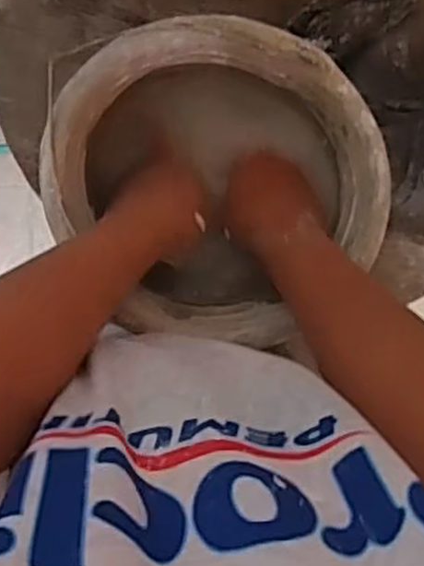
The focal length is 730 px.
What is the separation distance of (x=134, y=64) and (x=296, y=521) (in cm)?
35.8

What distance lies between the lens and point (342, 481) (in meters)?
0.331

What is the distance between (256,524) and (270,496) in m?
0.019

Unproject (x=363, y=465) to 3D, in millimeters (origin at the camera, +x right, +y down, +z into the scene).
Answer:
(65, 77, 333)

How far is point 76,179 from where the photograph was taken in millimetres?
549

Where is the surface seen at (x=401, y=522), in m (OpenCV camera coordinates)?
(0.071, 0.088, 0.293)

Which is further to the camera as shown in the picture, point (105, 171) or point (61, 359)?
point (105, 171)

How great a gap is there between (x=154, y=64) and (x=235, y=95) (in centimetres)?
12.3

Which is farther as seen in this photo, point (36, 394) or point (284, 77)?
point (284, 77)

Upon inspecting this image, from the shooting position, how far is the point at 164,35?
0.524 meters

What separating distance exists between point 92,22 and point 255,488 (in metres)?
0.492

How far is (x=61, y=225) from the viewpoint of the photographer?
1.736 ft

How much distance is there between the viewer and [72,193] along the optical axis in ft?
1.783

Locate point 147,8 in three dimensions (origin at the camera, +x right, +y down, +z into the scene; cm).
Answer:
(-6.1, -26.0, 66.9)

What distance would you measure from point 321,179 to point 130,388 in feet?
0.952

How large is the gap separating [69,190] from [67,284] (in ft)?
0.469

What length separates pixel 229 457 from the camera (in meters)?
0.339

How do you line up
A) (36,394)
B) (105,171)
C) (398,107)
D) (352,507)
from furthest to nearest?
1. (398,107)
2. (105,171)
3. (36,394)
4. (352,507)

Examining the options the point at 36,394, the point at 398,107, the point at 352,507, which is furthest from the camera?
the point at 398,107

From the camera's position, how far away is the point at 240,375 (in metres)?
0.431

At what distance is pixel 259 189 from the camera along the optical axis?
1.884 ft

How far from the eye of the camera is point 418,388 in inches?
16.45

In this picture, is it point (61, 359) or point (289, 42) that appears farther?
point (289, 42)
